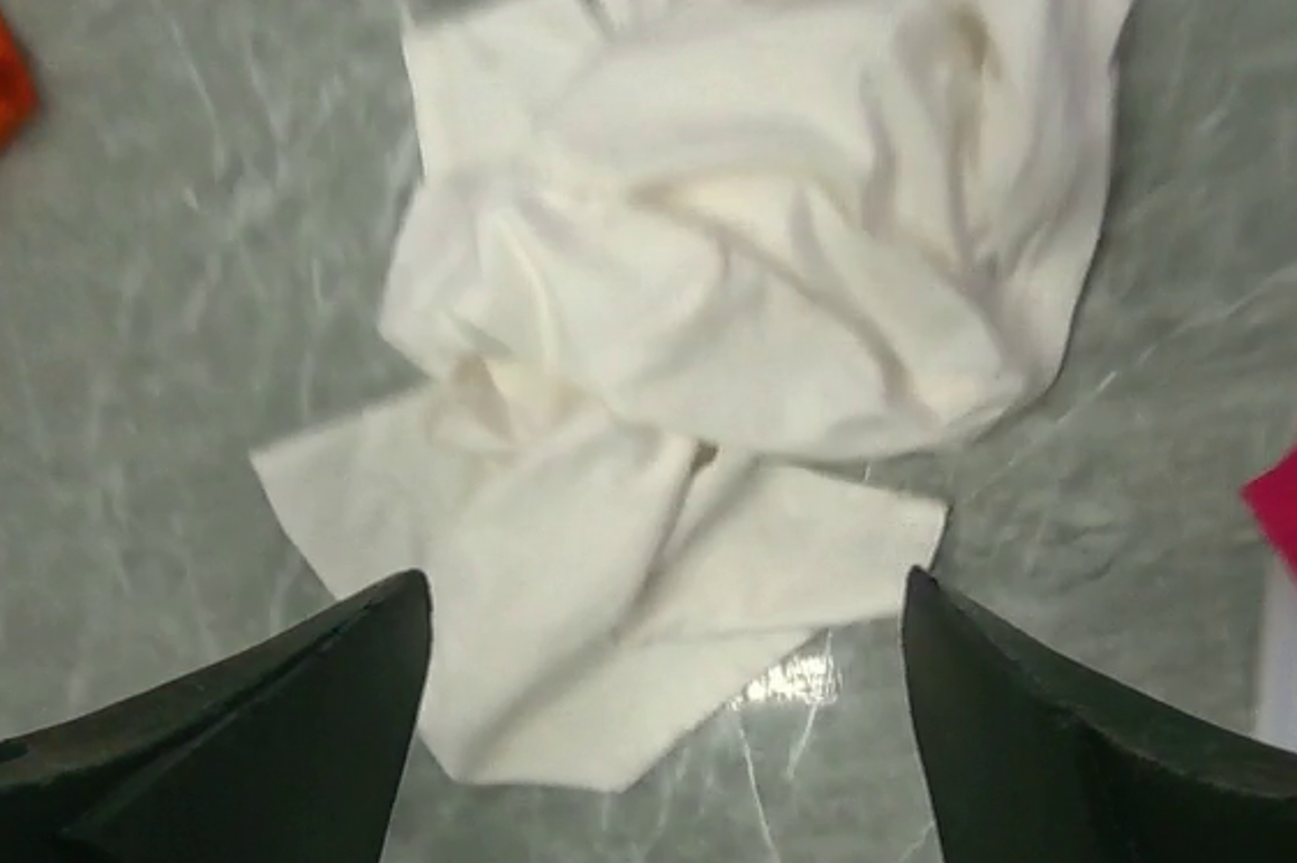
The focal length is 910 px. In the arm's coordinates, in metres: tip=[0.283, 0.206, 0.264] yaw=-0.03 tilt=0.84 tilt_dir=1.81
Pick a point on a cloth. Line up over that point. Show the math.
Cloth: pixel (755, 213)
Where the gripper would land: (862, 486)
Offset right in the picture ≈ -0.032 m
Offset up in the picture ≈ 0.106 m
Picture right, in the arm's axes = (cos(yaw), sin(yaw)) = (cos(-0.03), sin(-0.03)) = (1.000, -0.030)
Picture up, in the arm's axes = (-sin(yaw), cos(yaw)) = (0.030, 1.000)
Move = offset right · picture right + offset up · picture up = -0.032 · (1.000, -0.030) + 0.106 · (0.030, 1.000) = (-0.029, 0.107) m
Target = tip + move = (0.283, 0.206) + (-0.029, 0.107) = (0.254, 0.313) m
Distance to move = √((-0.029)² + 0.107²) = 0.111 m
Lined up to begin with (within 0.02 m)? 0.111 ≥ 0.02, so no
